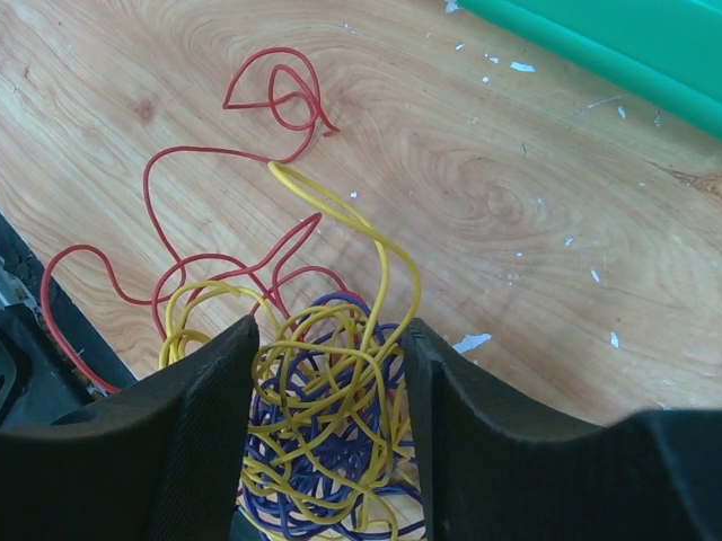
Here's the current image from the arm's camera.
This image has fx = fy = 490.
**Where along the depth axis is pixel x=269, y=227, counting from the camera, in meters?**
0.218 m.

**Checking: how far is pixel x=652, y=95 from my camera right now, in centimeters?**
13.0 cm.

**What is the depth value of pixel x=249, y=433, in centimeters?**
14.6 cm.

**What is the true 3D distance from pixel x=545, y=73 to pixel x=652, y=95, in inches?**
2.0 in.

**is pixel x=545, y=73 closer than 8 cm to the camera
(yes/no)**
No.

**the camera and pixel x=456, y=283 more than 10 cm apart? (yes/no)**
Yes.

